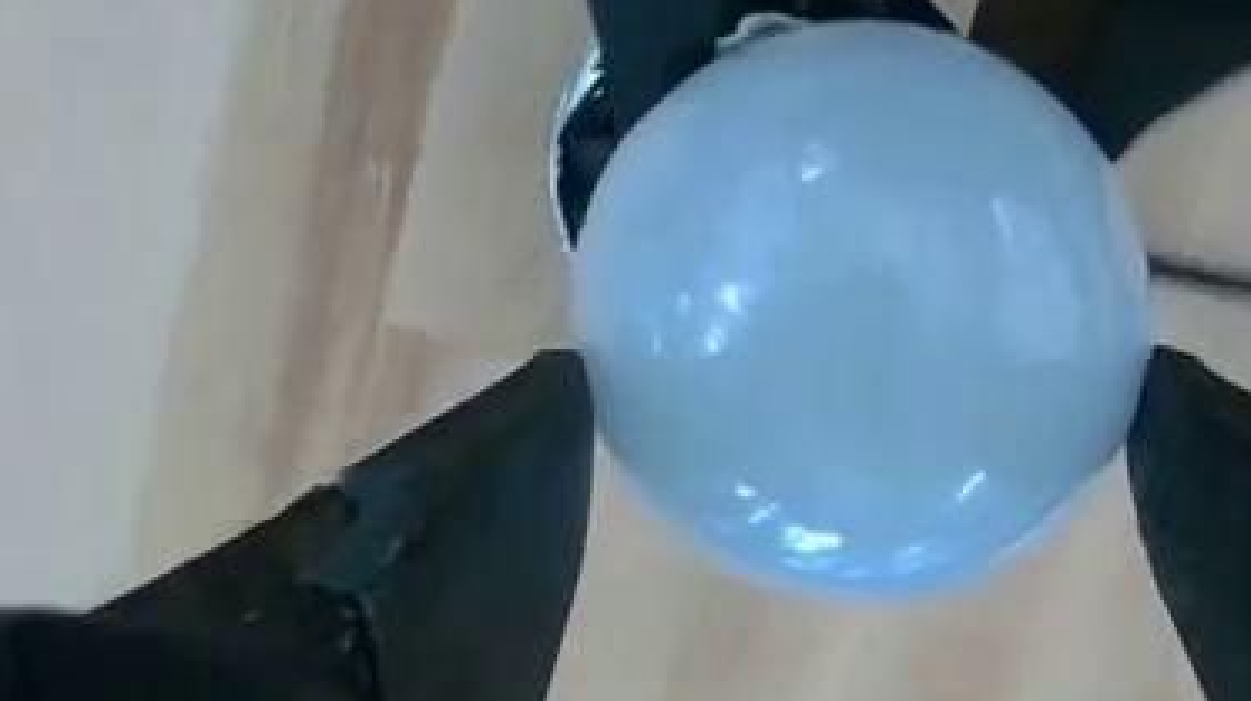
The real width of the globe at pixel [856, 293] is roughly 0.054 metres.
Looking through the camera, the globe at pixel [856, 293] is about 0.095 metres away.
